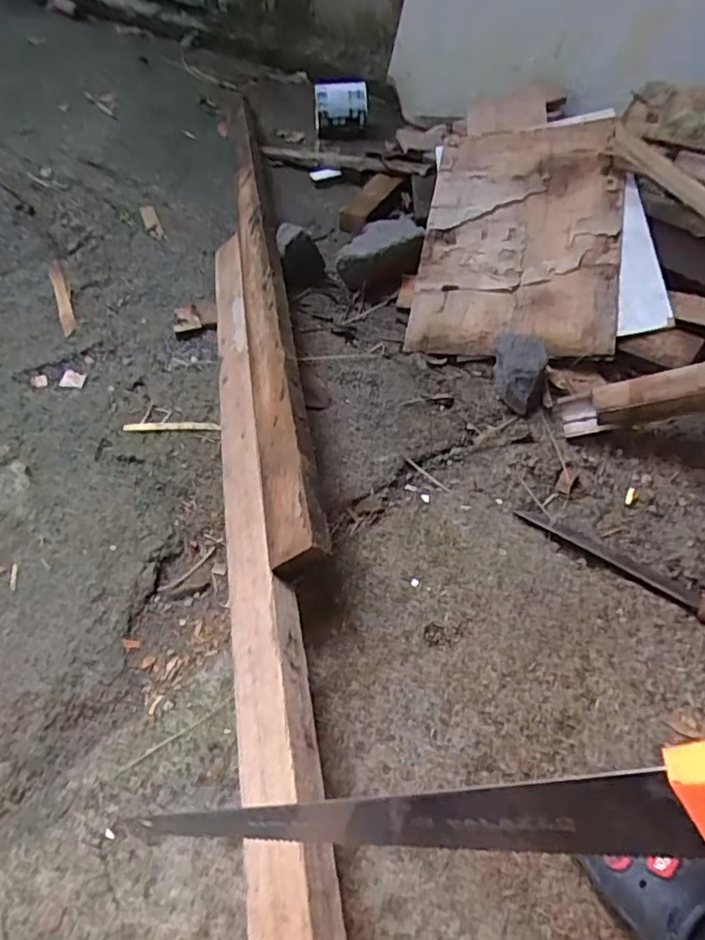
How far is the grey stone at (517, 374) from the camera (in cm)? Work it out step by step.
Edges: (527, 335), (516, 414)
Physical size ≈ 12.3 cm
Size in the image = √((527 - 516)² + (414 - 335)²) = 80 px
Focal length ≈ 610 px
Depth = focal length · physical size / size in the image = 610 · 12.3 / 80 = 93.8 cm
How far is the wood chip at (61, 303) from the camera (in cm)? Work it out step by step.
Edges: (55, 260), (71, 335)
Physical size ≈ 14.5 cm
Size in the image = √((71 - 55)² + (335 - 260)²) = 77 px
Depth = focal length · physical size / size in the image = 610 · 14.5 / 77 = 114.9 cm
